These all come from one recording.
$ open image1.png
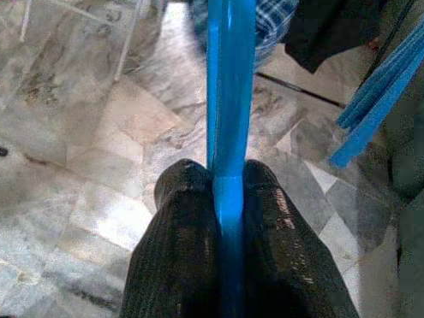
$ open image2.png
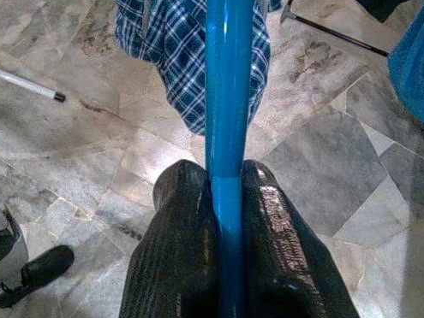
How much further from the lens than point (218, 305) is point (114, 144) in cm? 88.1 centimeters.
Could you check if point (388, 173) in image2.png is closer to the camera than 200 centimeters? Yep.
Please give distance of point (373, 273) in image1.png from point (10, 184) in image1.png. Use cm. 101.7 centimeters.
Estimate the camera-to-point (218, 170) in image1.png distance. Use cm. 7.2 centimeters.
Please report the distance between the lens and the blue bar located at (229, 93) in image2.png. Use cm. 7.7 centimeters.
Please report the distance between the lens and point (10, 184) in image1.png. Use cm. 88.6 centimeters.
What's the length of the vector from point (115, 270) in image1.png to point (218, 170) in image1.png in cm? 82.8 centimeters.
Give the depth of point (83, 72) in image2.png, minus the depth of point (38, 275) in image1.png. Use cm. 27.0 centimeters.
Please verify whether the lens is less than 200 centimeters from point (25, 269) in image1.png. Yep.
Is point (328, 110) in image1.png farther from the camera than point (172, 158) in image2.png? Yep.
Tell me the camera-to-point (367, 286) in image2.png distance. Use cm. 86.9 centimeters.
